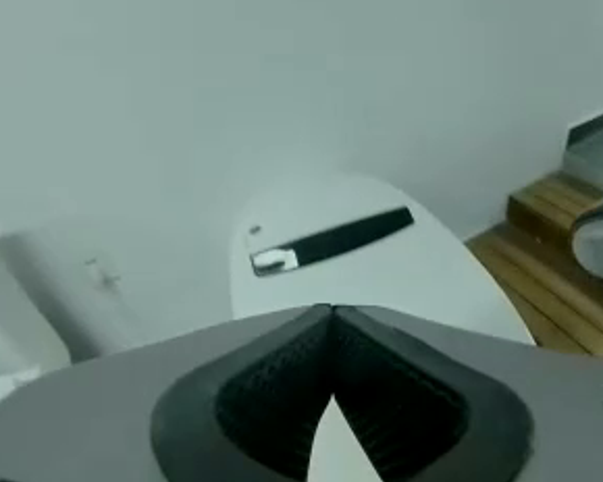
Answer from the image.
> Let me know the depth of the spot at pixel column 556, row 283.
0.859 m
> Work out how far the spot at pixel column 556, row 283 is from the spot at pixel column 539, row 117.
0.597 m
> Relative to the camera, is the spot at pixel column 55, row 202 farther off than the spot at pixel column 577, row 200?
No
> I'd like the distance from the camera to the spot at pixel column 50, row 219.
0.615 m
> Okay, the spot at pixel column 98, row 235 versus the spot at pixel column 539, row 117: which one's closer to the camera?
The spot at pixel column 98, row 235
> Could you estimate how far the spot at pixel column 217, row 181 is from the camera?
0.681 m
